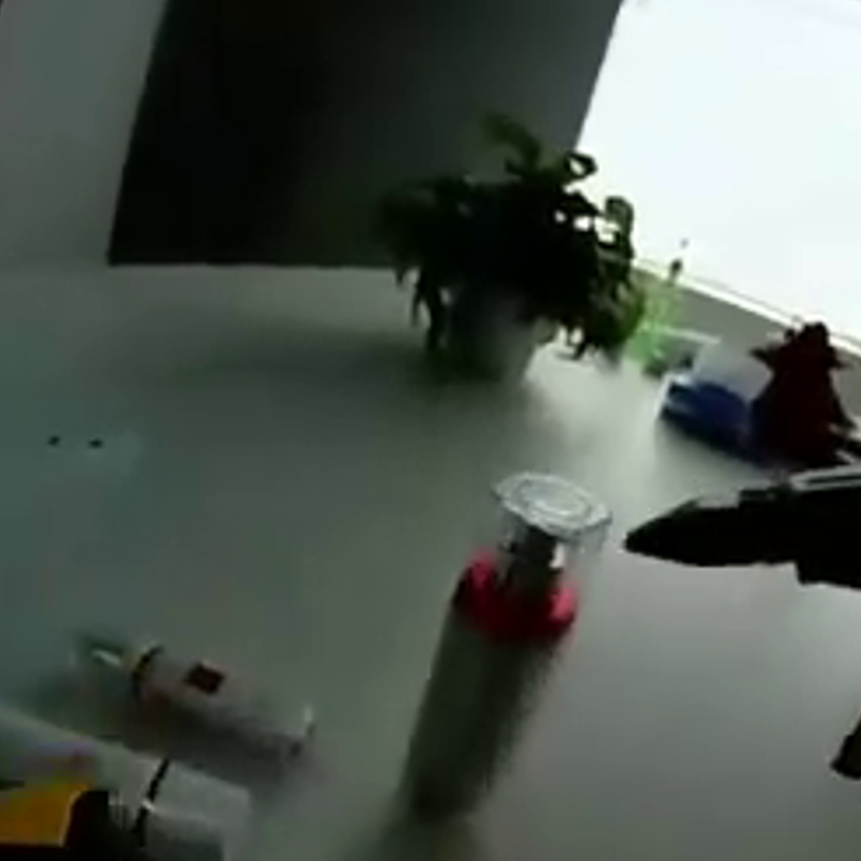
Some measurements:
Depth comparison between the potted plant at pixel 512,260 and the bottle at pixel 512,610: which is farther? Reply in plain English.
The potted plant, by depth.

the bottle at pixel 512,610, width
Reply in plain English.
Around 1.5 inches across.

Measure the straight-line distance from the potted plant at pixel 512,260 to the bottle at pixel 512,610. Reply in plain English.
roughly 29.7 inches

